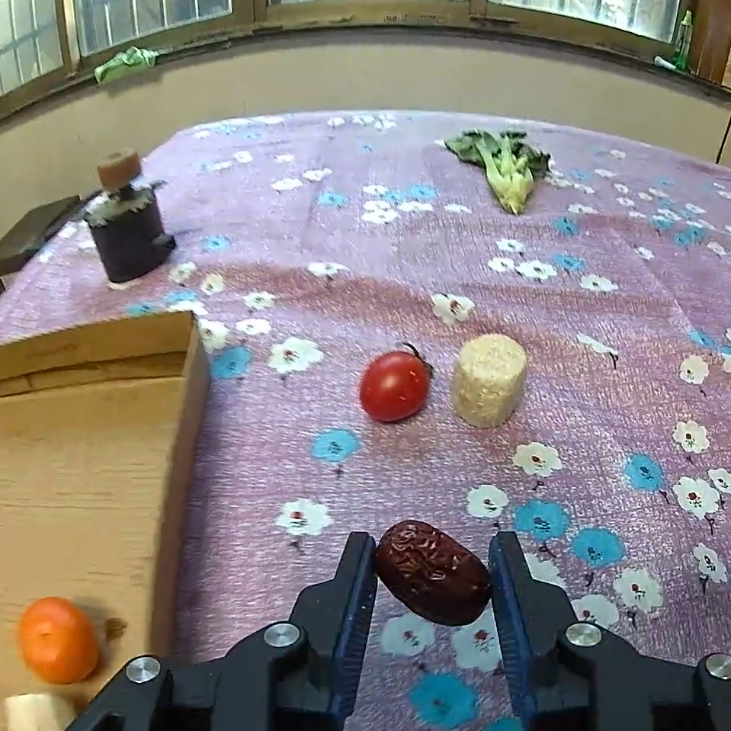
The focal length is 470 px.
Operator: Cropping in from just one edge, from which edge, bottom or top, would the tomato at (392, 381) survive longer than the wrinkled dark red date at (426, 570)?
Robot: Bottom.
Operator: After applying np.flipud to the image, which would appear higher, the wrinkled dark red date or the tomato at (392, 381)?
Robot: The wrinkled dark red date.
Operator: Would a camera move just long enough to touch the wrinkled dark red date be too short to touch the tomato at (392, 381)?
Robot: Yes.
